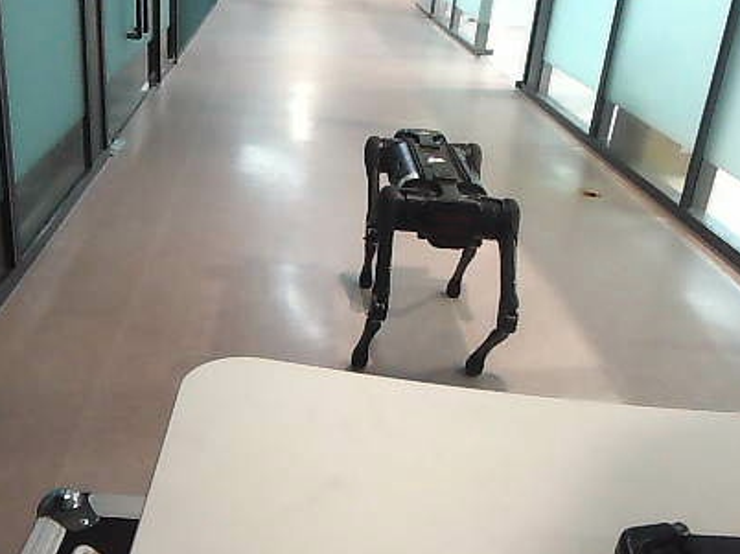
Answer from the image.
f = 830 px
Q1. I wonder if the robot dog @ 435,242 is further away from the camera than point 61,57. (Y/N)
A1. N.

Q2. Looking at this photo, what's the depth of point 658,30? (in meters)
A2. Roughly 3.789 meters.

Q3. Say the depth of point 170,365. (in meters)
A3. Roughly 1.997 meters.

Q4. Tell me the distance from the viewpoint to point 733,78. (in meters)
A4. Roughly 3.175 meters.

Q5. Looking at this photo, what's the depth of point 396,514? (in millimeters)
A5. Roughly 476 millimeters.

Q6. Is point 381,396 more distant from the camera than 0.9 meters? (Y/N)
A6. N.

